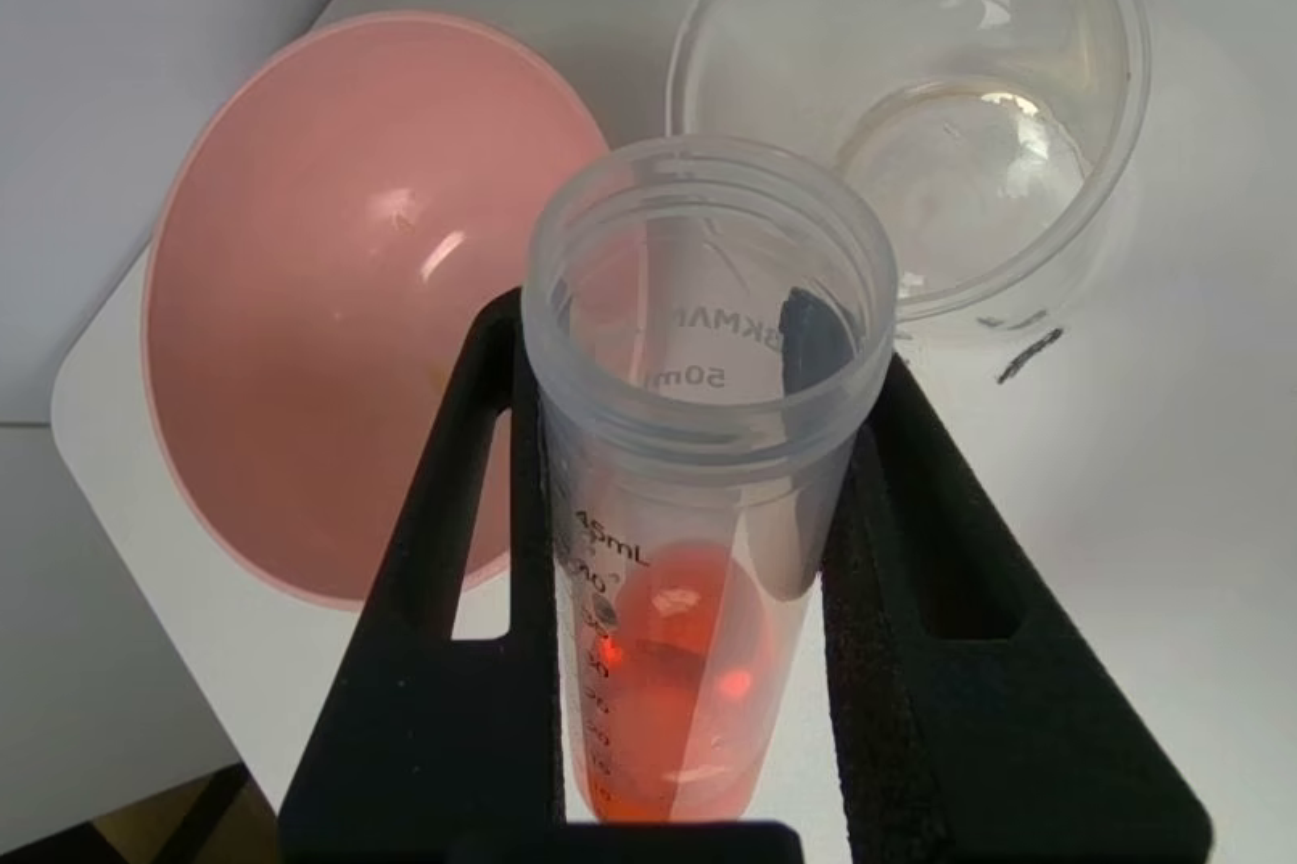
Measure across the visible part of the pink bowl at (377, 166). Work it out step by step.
Physical size: about 14.6 cm
Edge pixels: (201, 516), (467, 20)
Size in the image = sqrt((467 - 201)^2 + (516 - 20)^2) = 563 px
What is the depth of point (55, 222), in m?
0.358
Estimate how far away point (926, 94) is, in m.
0.279
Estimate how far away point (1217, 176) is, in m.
0.251
